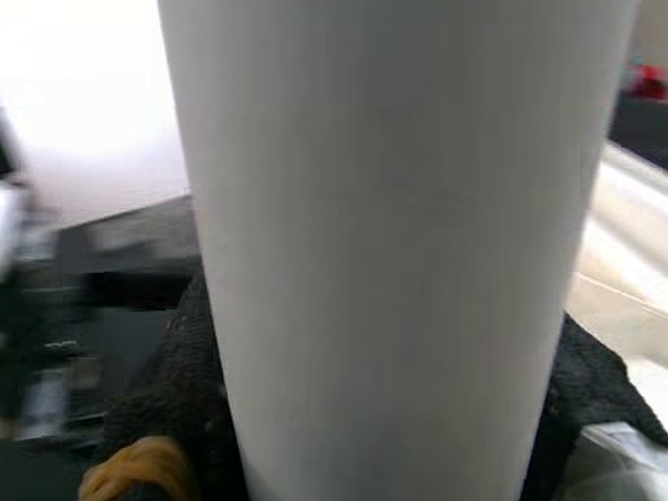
In three-dimensional space, how far apart are the point at (464, 197) and the leg at (401, 225)?
Answer: 0.006 m
What depth does the camera see the leg at (401, 225) at?
[1] 0.050 m [2] 0.033 m
Answer: 1
Which would the camera see as farther away: the point at (634, 288) or the point at (491, 278)?
[1] the point at (634, 288) [2] the point at (491, 278)
Answer: 1
Give me the depth of the point at (228, 414).
[1] 0.060 m [2] 0.041 m [3] 0.089 m
Answer: 1
